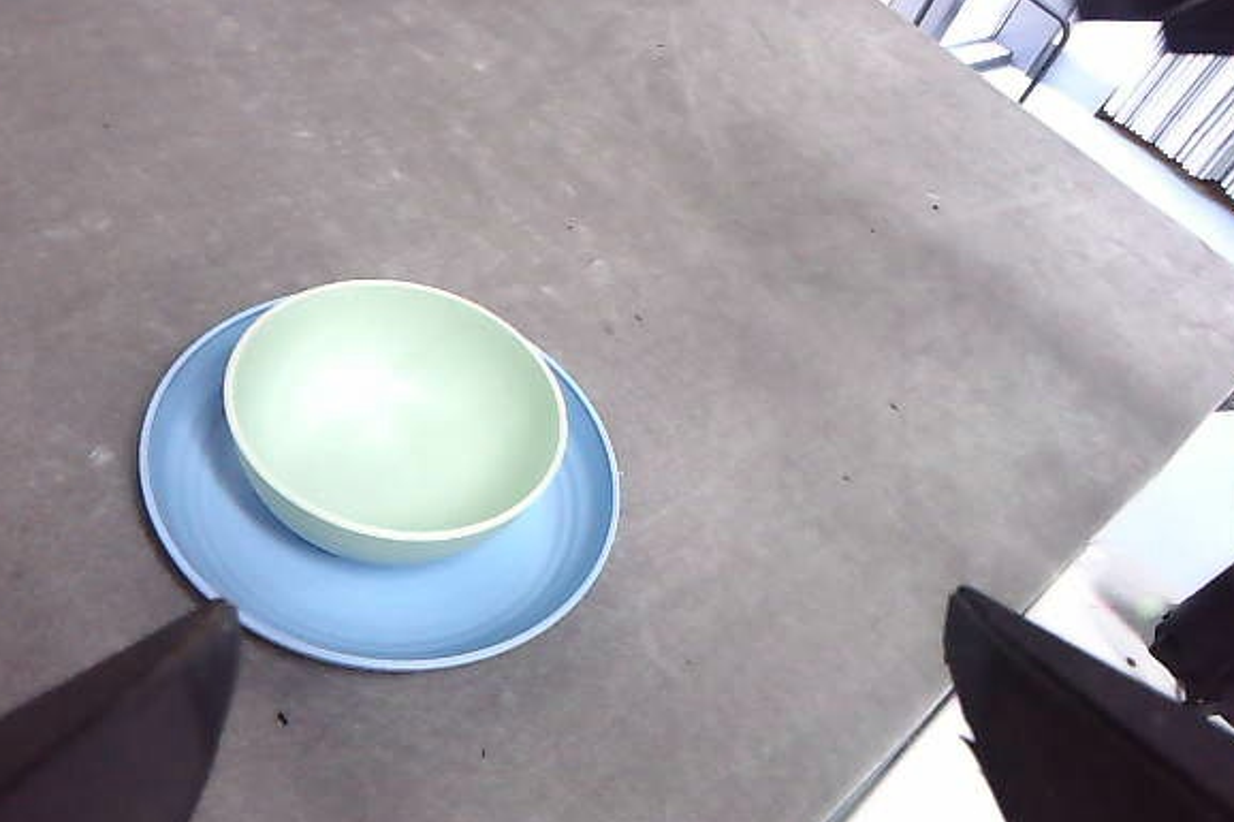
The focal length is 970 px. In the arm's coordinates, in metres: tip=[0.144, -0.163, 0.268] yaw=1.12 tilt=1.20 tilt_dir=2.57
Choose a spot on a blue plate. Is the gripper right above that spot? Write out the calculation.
Blue plate: at (519, 581)
Going straight down, the gripper lands: below the image
Offset right in the image ≈ 0.035 m
Offset up in the image ≈ 0.177 m
Image right, in the arm's axes = (cos(yaw), sin(yaw)) = (cos(1.12), sin(1.12)) = (0.436, 0.900)
Image up, in the arm's axes = (-sin(yaw), cos(yaw)) = (-0.900, 0.436)
Move = offset right × image right + offset up × image up = 0.035 × (0.436, 0.900) + 0.177 × (-0.900, 0.436) = (-0.144, 0.109) m
New position = tip + move = (0.144, -0.163) + (-0.144, 0.109) = (0.000, -0.054) m
Distance to move = √((-0.144)² + 0.109²) = 0.181 m
Lined up (within 0.02 m)? 0.181 ≥ 0.02, so no
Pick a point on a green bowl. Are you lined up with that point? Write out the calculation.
Green bowl: at (391, 415)
Going straight down, the gripper lands: below the image
Offset right in the image ≈ -0.031 m
Offset up in the image ≈ 0.250 m
Image right, in the arm's axes = (cos(yaw), sin(yaw)) = (cos(1.12), sin(1.12)) = (0.436, 0.900)
Image up, in the arm's axes = (-sin(yaw), cos(yaw)) = (-0.900, 0.436)
Move = offset right × image right + offset up × image up = -0.031 × (0.436, 0.900) + 0.250 × (-0.900, 0.436) = (-0.239, 0.081) m
New position = tip + move = (0.144, -0.163) + (-0.239, 0.081) = (-0.095, -0.082) m
Distance to move = √((-0.239)² + 0.081²) = 0.252 m
Lined up (within 0.02 m)? 0.252 ≥ 0.02, so no
